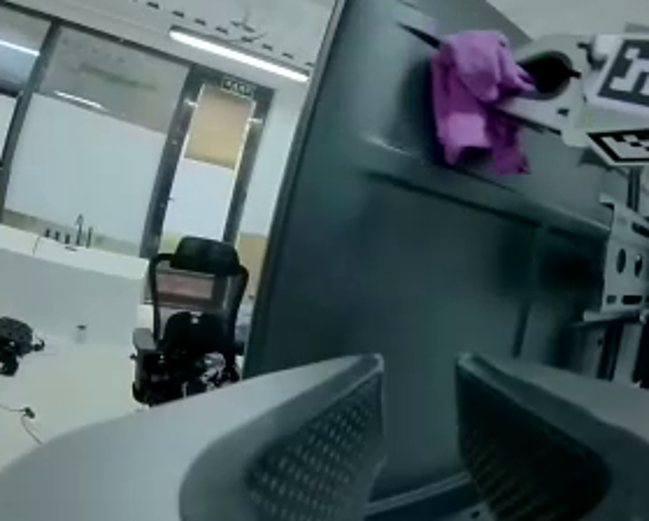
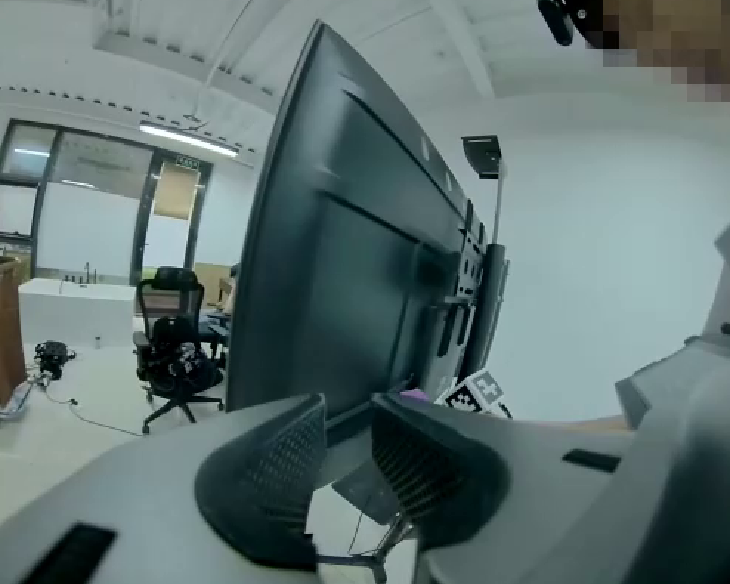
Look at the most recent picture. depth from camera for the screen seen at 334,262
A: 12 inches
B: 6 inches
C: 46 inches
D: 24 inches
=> A: 12 inches
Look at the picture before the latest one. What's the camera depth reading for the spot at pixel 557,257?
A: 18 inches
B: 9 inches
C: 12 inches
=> A: 18 inches
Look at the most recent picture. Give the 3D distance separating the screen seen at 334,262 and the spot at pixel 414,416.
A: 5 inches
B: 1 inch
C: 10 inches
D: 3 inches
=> C: 10 inches
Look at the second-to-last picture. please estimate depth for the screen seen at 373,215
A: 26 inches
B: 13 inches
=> B: 13 inches
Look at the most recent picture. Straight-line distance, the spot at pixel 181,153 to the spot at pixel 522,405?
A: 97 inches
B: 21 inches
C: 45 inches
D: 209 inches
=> D: 209 inches
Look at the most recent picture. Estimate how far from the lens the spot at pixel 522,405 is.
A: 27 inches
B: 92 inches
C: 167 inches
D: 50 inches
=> D: 50 inches
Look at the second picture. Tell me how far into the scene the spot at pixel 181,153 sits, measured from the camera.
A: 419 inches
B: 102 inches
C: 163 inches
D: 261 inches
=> B: 102 inches
